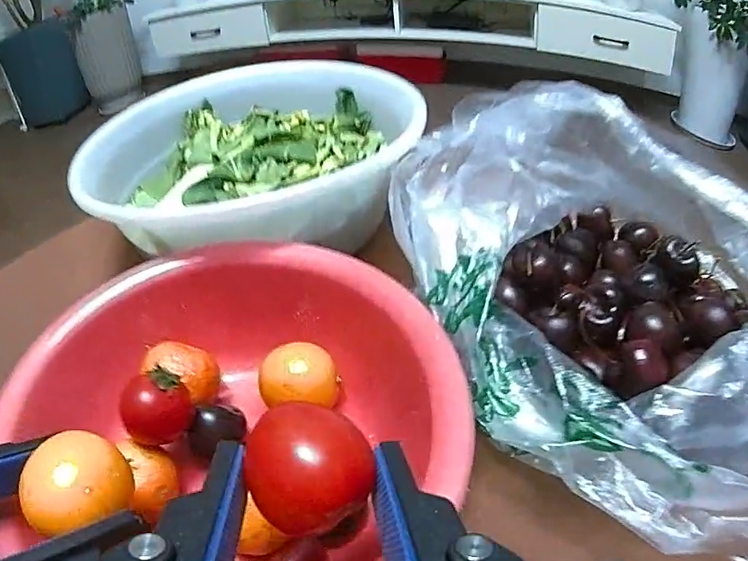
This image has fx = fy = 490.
In the image, should the tomato seen at x=307, y=460 move up or down to reach the red bowl seen at x=236, y=301? Return JSON.
Answer: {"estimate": "up"}
Tell me: is the tomato seen at x=307, y=460 closer to or farther from the camera than the red bowl seen at x=236, y=301? Return JSON.
Answer: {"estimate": "closer"}
Would a finger opening of 1 cm be wide enough for the tomato seen at x=307, y=460? Return JSON.
Answer: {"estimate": false}
